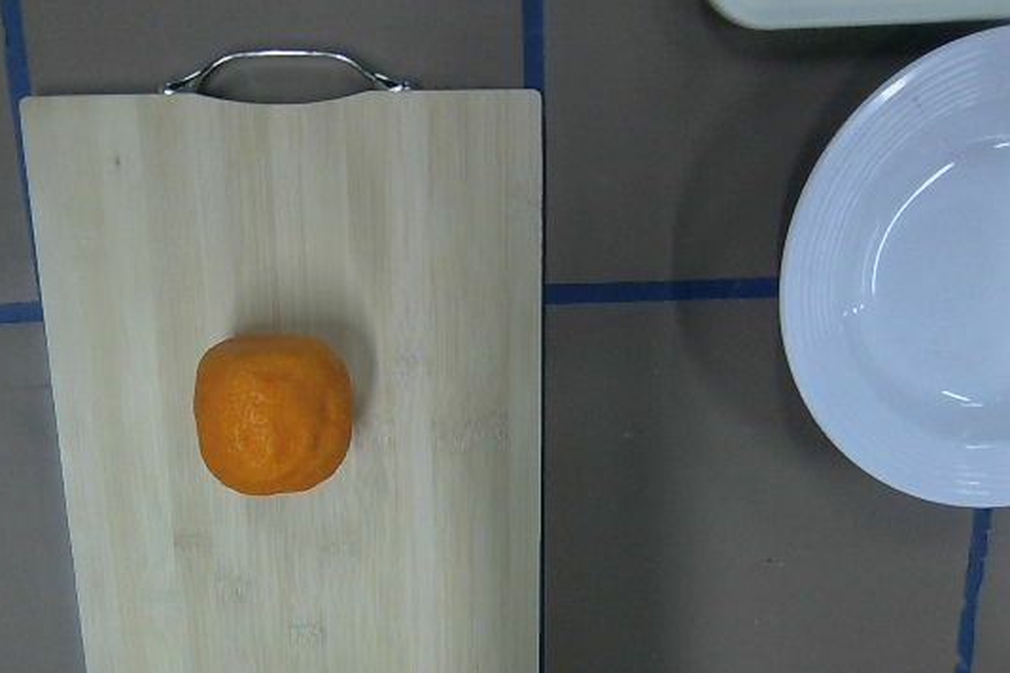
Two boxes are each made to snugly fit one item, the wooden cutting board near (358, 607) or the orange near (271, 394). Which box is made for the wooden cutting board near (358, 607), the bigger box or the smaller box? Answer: The bigger box
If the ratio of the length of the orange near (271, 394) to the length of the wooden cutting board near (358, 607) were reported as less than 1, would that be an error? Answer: No
